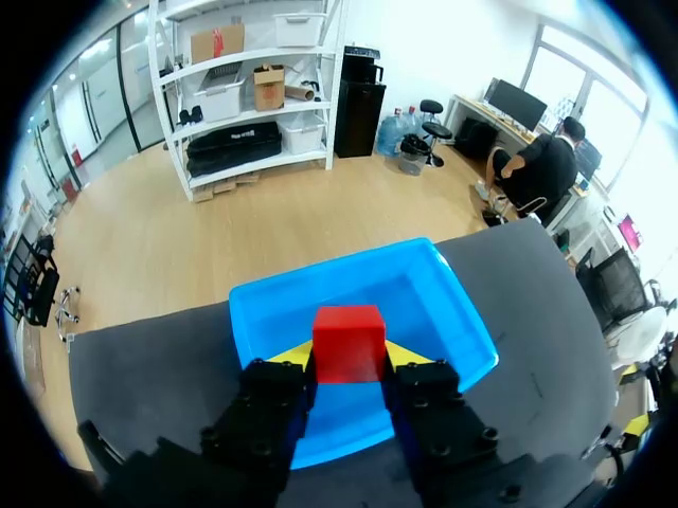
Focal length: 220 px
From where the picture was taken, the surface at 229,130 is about 127.4 cm away.
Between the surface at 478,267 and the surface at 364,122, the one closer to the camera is the surface at 478,267.
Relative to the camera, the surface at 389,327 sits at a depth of 25.5 cm.
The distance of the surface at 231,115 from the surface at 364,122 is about 102.6 cm.
